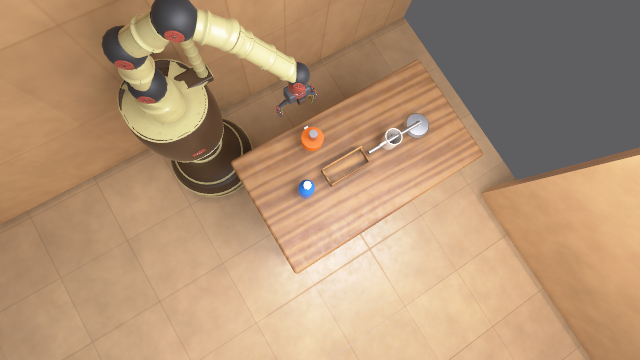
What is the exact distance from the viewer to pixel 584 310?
2094 mm

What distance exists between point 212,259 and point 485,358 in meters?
1.970

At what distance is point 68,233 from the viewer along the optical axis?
2.132 meters

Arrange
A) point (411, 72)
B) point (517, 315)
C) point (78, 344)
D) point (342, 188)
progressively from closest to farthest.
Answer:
point (342, 188) → point (411, 72) → point (78, 344) → point (517, 315)

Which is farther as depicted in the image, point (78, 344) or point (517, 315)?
point (517, 315)

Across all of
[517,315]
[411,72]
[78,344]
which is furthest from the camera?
[517,315]

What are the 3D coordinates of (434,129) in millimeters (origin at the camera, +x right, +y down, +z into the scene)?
(571, -252, 1634)

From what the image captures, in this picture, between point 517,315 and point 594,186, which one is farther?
point 517,315

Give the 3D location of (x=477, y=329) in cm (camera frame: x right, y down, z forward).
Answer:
(108.8, 103.3, 226.3)

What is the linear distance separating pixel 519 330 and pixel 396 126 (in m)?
1.793

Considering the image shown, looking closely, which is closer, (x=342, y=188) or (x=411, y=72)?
(x=342, y=188)

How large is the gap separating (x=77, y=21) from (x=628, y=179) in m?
2.283

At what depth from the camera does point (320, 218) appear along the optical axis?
150.1 cm

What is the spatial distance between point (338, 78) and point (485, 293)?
6.212 ft

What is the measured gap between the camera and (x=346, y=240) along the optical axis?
1.495m

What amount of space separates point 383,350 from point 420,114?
1.566m

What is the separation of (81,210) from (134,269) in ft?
1.745

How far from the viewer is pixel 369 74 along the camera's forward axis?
2.537 metres

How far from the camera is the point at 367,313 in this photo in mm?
2215

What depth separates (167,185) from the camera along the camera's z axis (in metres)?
2.245

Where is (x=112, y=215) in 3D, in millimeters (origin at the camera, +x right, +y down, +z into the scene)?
(-1379, 236, 2177)

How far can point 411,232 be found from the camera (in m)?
2.343

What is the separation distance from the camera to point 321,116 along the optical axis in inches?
62.63
